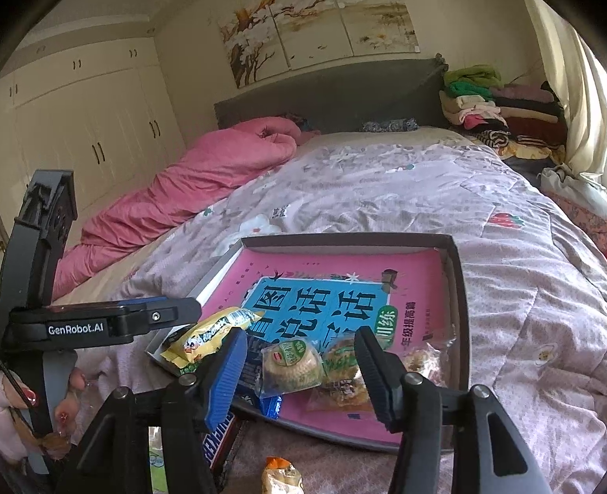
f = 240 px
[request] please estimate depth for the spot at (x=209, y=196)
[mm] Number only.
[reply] 744
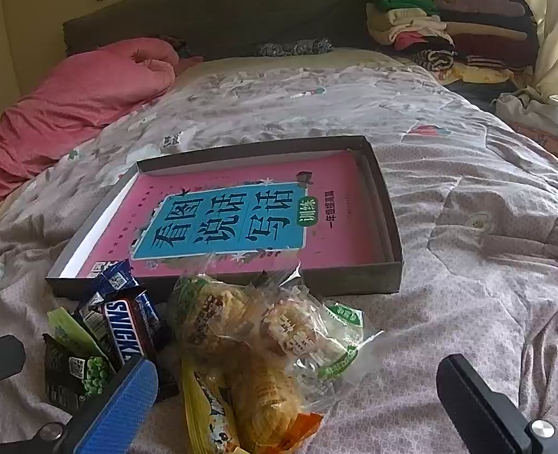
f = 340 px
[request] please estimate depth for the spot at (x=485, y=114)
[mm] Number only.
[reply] 565
